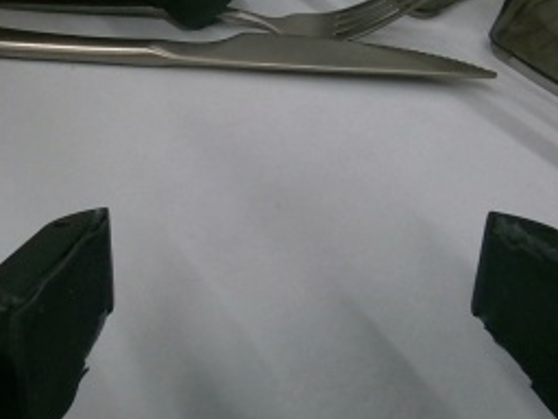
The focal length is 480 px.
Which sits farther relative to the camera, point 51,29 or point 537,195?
point 51,29

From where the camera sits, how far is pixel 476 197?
0.15 m

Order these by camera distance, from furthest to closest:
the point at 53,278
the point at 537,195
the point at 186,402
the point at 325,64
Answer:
the point at 325,64 > the point at 537,195 > the point at 186,402 > the point at 53,278

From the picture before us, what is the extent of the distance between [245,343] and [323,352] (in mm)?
20

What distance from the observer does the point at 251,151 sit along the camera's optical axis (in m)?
0.16

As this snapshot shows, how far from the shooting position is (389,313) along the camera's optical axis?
0.417 feet

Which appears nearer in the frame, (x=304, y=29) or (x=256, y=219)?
(x=256, y=219)

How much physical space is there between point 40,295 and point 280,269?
0.258ft

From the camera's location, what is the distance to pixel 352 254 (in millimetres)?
137

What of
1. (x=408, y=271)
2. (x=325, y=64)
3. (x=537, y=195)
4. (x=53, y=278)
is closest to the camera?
(x=53, y=278)

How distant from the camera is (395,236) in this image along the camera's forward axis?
0.14 metres

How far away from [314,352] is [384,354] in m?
0.02

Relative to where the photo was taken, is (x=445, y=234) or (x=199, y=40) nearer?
(x=445, y=234)

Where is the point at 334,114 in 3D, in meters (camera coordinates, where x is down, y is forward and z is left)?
(-0.034, 0.171, -0.020)

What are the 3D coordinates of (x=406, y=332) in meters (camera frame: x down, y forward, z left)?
(0.031, 0.124, -0.032)

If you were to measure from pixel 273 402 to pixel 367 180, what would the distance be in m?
0.07

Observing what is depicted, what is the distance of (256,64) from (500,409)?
0.442 feet

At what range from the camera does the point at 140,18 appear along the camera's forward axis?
0.20m

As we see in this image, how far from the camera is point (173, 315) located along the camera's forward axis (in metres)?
0.12

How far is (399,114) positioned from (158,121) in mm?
87

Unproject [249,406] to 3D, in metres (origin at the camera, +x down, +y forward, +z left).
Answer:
(0.046, 0.112, 0.007)

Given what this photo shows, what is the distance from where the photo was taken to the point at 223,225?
141mm

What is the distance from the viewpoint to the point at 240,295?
0.421ft
